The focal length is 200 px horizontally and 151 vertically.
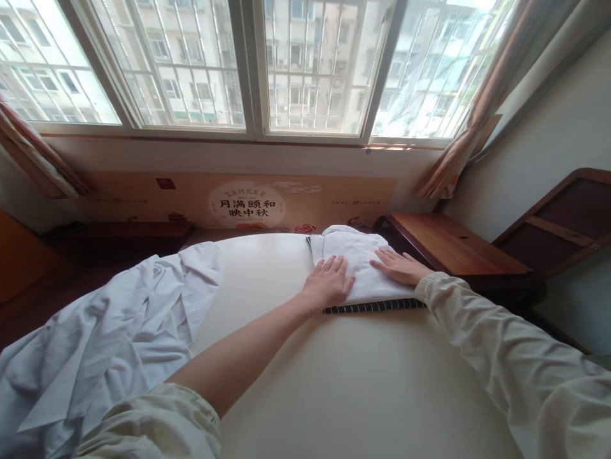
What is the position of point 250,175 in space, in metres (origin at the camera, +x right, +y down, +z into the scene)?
(-0.366, -0.475, 1.332)

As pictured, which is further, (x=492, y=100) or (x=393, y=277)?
(x=492, y=100)

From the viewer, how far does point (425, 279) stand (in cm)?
41.4

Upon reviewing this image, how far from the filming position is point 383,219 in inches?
56.63

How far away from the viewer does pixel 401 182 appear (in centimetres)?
145.4

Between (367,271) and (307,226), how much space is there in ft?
3.720

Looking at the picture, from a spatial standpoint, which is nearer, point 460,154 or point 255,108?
point 255,108

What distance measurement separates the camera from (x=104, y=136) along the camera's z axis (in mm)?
1072

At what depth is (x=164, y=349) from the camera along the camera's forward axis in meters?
0.346

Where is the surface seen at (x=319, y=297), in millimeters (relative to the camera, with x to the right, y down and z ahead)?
(28, 183, 412)

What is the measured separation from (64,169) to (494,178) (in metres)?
2.530

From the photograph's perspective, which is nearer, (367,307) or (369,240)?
(367,307)

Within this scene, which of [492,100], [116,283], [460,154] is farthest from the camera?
[460,154]

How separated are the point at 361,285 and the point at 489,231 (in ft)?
4.092

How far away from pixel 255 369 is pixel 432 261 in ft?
3.373

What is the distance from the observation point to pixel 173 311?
424mm

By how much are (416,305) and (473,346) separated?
0.144 metres

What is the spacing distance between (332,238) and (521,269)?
3.380 feet

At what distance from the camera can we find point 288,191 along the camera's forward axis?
1.400 m

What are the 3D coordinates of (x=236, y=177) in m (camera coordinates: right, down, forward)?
(-0.464, -0.459, 1.346)

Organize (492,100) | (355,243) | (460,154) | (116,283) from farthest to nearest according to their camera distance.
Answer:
(460,154) > (492,100) > (355,243) > (116,283)

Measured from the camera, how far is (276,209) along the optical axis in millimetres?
1512

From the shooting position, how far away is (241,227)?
1.624 m
